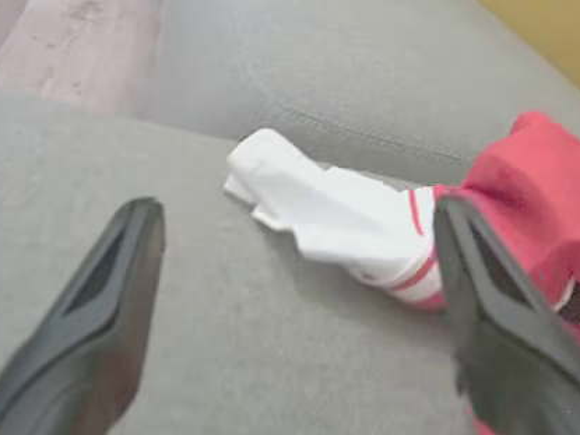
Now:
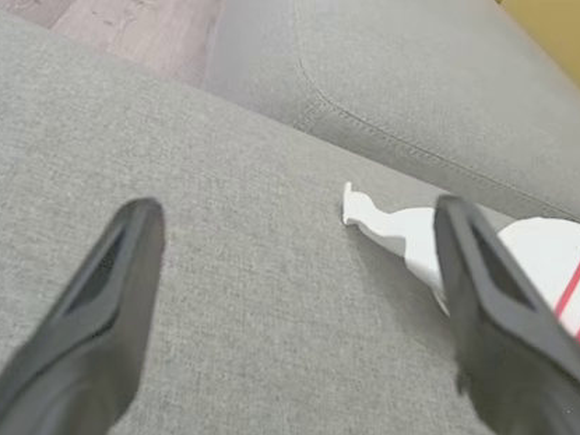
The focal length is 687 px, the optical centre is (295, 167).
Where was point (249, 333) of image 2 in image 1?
[209, 389]
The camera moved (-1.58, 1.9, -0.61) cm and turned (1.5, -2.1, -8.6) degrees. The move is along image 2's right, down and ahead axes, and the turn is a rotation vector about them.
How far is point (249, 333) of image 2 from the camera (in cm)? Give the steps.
In image 1: (209, 389)
Lens distortion: small
Corrected for the turn = (209, 389) rotated by (-1.5, 2.1, 8.6) degrees = (200, 394)
Disparity in y = 394 - 333 = 61 px
Pixels from centre = 394 - 167 = 227 px
Depth = (focal length · move down - pixels from centre · move ahead) / disparity = (687 · 1.9 - 227 · (-0.61)) / 61 = (1305.3 - (-138.47)) / 61 = 1443.77 / 61 = 23.7 cm
